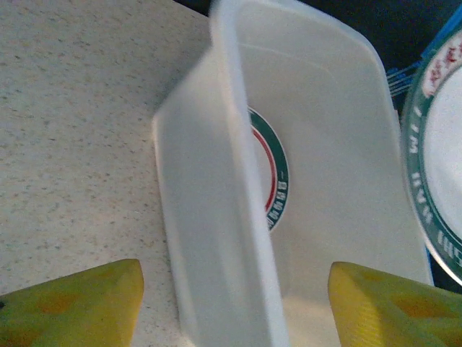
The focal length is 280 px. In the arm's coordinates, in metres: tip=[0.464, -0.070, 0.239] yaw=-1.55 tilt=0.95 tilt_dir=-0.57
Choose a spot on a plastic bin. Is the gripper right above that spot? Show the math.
Plastic bin: pixel (250, 285)
Spot straight below the gripper: (91, 258)
Error right in the image ≈ 0.058 m
Error up in the image ≈ -0.011 m
Image right, in the arm's axes = (cos(yaw), sin(yaw)) = (cos(-1.55), sin(-1.55)) = (0.021, -1.000)
Image up, in the arm's axes = (-sin(yaw), cos(yaw)) = (1.000, 0.021)
Move = error right · image right + error up · image up = 0.058 · (0.021, -1.000) + (-0.011) · (1.000, 0.021) = (-0.010, -0.058) m
Target = tip + move = (0.464, -0.070) + (-0.010, -0.058) = (0.454, -0.128) m
Distance to move = √((-0.010)² + (-0.058)²) = 0.059 m
Lined up (within 0.02 m)? 0.059 ≥ 0.02, so no
